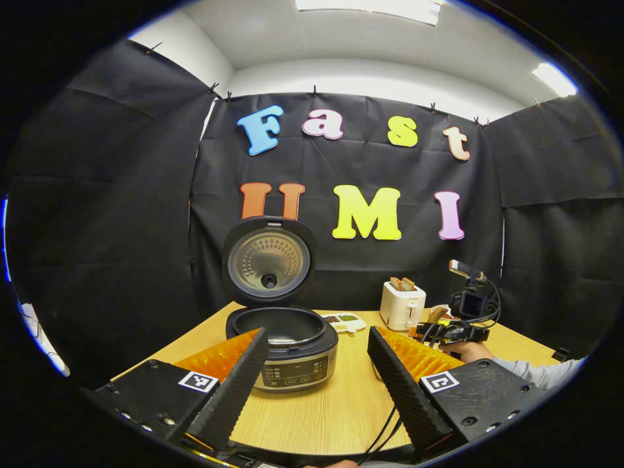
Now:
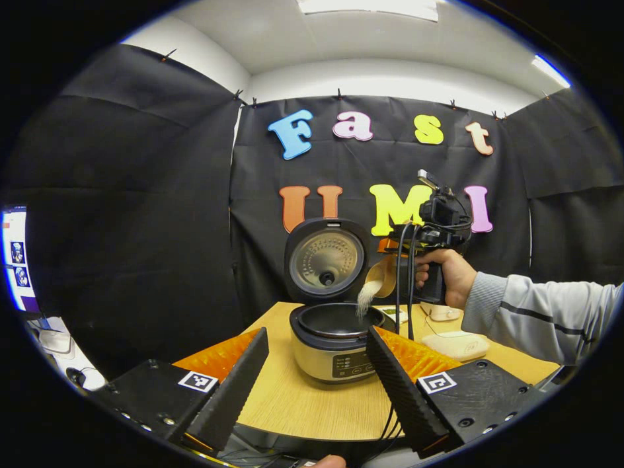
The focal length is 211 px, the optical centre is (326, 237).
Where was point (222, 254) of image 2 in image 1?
[179, 250]
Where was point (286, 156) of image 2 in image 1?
[251, 152]
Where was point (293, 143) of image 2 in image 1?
[260, 139]
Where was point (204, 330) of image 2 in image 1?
[160, 327]
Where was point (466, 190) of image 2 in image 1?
[436, 195]
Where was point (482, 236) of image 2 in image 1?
[451, 244]
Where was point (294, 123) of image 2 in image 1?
[264, 119]
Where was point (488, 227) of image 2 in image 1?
[459, 234]
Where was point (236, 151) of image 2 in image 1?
[202, 144]
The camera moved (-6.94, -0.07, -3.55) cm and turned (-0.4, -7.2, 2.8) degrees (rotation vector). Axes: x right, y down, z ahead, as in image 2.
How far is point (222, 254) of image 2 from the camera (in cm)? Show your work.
Match in image 1: (179, 250)
Lens distortion: too large to triangulate
Estimated depth ≈ 92.1 cm
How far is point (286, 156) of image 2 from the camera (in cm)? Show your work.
Match in image 1: (251, 152)
Lens distortion: too large to triangulate
Estimated depth ≈ 100.1 cm
